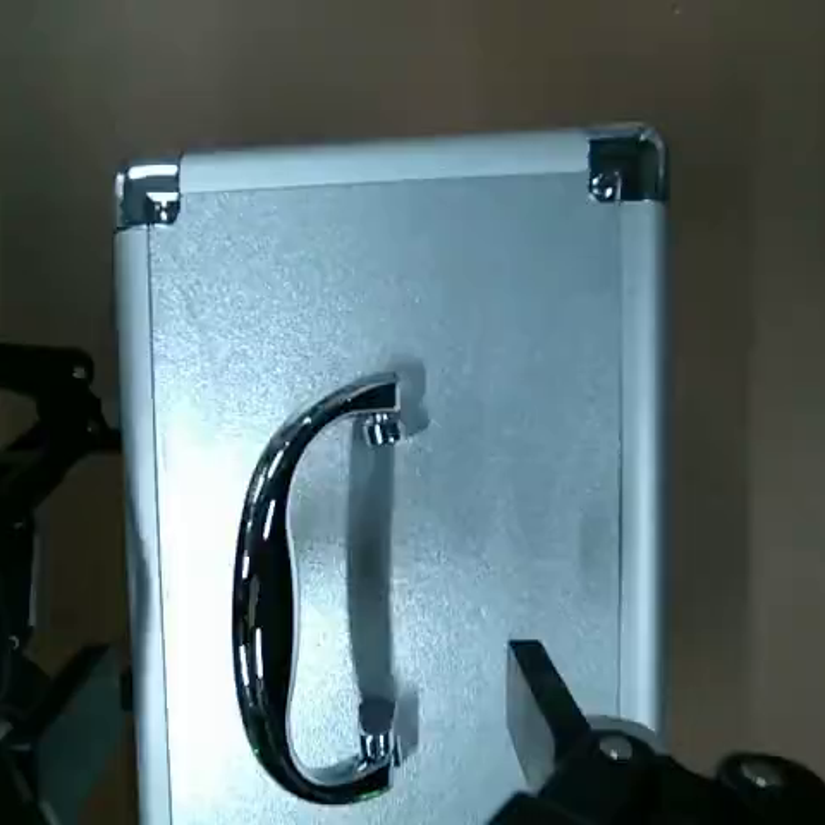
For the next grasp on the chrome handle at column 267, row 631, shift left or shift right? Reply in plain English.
Should be left.
